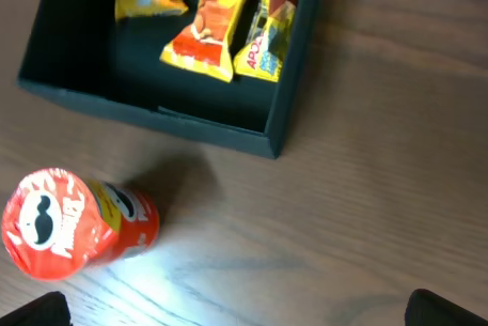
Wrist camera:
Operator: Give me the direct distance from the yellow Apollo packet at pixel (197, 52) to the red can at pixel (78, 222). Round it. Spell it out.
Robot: Seven inches.
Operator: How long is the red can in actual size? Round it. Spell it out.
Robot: Four inches.
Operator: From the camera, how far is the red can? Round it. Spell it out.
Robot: Nine inches.
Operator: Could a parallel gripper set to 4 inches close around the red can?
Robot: Yes.
